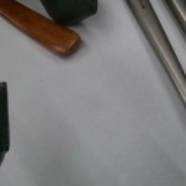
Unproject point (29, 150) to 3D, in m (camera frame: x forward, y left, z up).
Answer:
(0.134, 0.027, -0.024)

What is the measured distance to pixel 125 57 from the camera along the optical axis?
158 millimetres

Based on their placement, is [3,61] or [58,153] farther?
[3,61]

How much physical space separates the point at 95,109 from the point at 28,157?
0.035 m

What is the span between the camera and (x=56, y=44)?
15.9 centimetres

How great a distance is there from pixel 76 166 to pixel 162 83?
55 mm

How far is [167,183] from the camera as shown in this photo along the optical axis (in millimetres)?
123

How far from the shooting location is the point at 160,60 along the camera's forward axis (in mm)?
155

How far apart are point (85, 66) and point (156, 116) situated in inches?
1.71

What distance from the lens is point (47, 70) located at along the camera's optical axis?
0.514ft

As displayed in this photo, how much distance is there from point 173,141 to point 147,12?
0.074 metres

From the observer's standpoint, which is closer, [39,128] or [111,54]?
[39,128]

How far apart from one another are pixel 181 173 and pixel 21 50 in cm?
9.9

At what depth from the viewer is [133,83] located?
0.149m

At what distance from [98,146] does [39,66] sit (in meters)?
0.052

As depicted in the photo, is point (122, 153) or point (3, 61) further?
point (3, 61)

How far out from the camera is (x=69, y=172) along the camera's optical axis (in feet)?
0.418

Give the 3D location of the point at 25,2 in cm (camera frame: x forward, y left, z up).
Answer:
(18.7, 4.1, 5.5)

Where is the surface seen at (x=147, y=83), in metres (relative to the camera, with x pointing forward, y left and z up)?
(0.149, -0.026, 0.005)

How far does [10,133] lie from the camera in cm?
13.9

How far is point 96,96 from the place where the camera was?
0.147 metres
